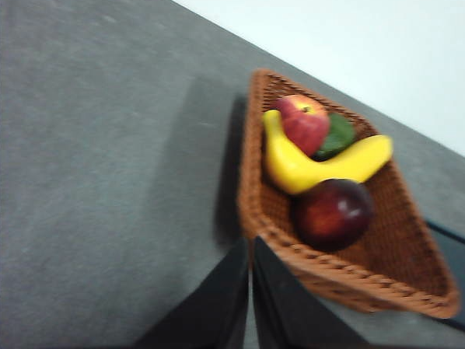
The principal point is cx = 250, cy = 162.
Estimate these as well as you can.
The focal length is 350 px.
Could you work out the 3D offset from the gripper's fingertips to the plum? Three numbers please, in metres, along the camera axes: x forward, y left, z up. (0.175, -0.068, -0.012)
Assuming camera axes x forward, y left, z up, what's the position vector of the curved yellow banana with respect to the gripper fingertips, in metres? (0.225, -0.067, 0.026)
The red apple's position minus the fingertip position, in camera axes x forward, y left, z up, units of metres: what is it? (0.235, -0.054, 0.070)
